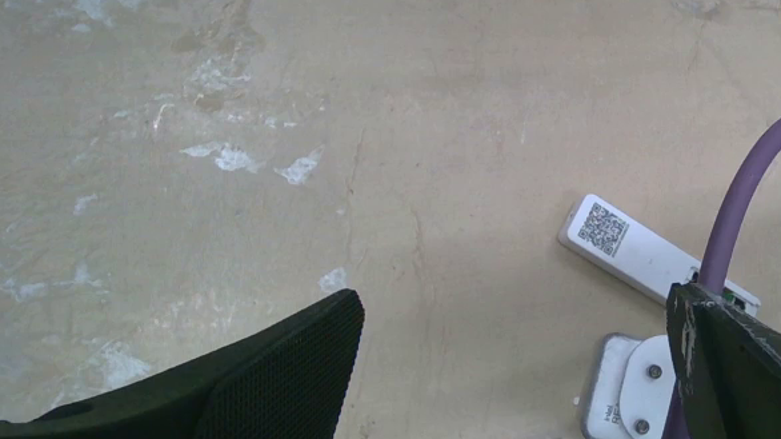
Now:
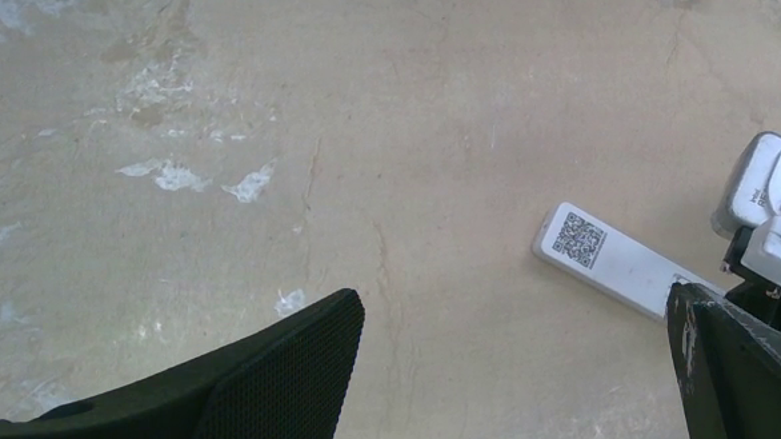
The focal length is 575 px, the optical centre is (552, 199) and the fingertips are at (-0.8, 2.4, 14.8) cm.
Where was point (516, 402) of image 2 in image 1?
[539, 383]
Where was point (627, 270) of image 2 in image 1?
[647, 260]
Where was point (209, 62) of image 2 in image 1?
[266, 54]
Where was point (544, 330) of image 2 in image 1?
[567, 315]
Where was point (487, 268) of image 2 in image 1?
[515, 255]
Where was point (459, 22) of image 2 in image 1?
[494, 25]
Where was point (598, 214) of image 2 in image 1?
[621, 207]
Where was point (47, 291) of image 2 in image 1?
[116, 258]
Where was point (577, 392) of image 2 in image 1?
[597, 377]
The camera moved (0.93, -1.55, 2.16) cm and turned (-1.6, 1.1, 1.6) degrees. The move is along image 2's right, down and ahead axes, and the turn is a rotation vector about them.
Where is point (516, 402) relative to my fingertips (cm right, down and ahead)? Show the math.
Match in image 1: (539, 383)
Lens distortion: small
With the camera's turn undone = (539, 383) rotated by (1.6, -1.1, -1.6) degrees = (533, 366)
Parallax in y = 366 − 402 = -36 px
Pixels from centre = 366 − 199 = 167 px
Depth = (focal length × move down − pixels from centre × move ahead) / parallax = (575 × (-1.55) − 167 × 2.16) / (-36) = (-891.25 − 360.72) / (-36) = -1251.97 / (-36) = 34.8 cm
Right of the camera = (x − centre x) × depth / focal length = (516 − 552) × 34.8 / 575 = -2.2 cm
Down from the camera = (y − centre y) × depth / focal length = (402 − 199) × 34.8 / 575 = 12.3 cm
From the fingertips = (right, down, depth) − fingertips = (-2.2, 12.3, 34.8) − (-0.8, 2.4, 14.8) = (-1.4, 9.9, 20.0) cm
Between the fingers? no
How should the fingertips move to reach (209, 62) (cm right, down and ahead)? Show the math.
Match in image 1: (266, 54)
Lens distortion: small
With the camera's turn undone = (266, 54) rotated by (1.6, -1.1, -1.6) degrees = (246, 44)
Parallax in x = 246 − 209 = 37 px
Pixels from centre = 246 − 552 = -306 px
Depth = (focal length × move right − pixels from centre × move ahead) / parallax = (575 × 0.93 − (-306) × 2.16) / 37 = (534.75 − (-660.96)) / 37 = 1195.71 / 37 = 32.3 cm
Right of the camera ≈ -19.5 cm
Down from the camera ≈ -7.9 cm
From the fingertips = (right, down, depth) − fingertips = (-19.5, -7.9, 32.3) − (-0.8, 2.4, 14.8) = (-18.7, -10.3, 17.5) cm
Between the fingers? no
